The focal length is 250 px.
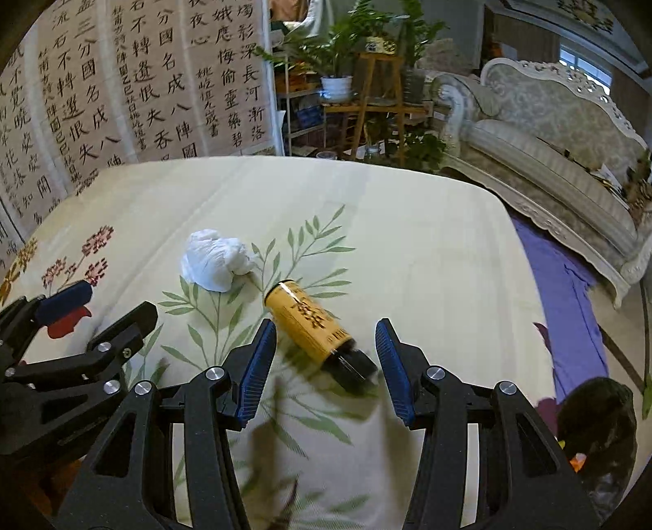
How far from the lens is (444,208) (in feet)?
0.733

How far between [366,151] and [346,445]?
55.06 inches

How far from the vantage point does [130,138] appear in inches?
24.59

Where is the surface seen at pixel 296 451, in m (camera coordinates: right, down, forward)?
(-0.014, 0.091, 0.098)

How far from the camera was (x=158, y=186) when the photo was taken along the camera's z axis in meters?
0.279

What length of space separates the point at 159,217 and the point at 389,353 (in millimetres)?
262

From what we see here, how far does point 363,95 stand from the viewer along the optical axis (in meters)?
0.977

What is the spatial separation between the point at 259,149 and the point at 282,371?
1.113m

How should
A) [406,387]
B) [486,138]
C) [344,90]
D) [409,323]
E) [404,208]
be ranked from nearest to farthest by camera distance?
[406,387] → [409,323] → [404,208] → [344,90] → [486,138]

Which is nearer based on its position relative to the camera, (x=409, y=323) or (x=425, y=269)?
(x=409, y=323)

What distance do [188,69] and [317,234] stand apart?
36.93 inches

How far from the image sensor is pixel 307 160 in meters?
0.295

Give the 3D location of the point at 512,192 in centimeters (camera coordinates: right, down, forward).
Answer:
(108.4, -41.7, 113.4)

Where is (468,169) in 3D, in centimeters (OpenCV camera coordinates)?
(88.2, -59.0, 130.7)

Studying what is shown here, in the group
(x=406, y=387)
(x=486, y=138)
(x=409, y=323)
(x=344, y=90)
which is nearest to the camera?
(x=406, y=387)

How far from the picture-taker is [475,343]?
0.430 ft

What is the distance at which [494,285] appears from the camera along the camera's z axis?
15.9cm

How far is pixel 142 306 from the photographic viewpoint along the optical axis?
0.110 meters

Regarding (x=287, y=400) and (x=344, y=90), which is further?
(x=344, y=90)

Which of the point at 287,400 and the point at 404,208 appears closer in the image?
the point at 287,400

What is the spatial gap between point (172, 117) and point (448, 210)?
3.195ft

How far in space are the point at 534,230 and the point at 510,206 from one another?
23.4cm

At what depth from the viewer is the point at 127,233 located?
0.215 metres
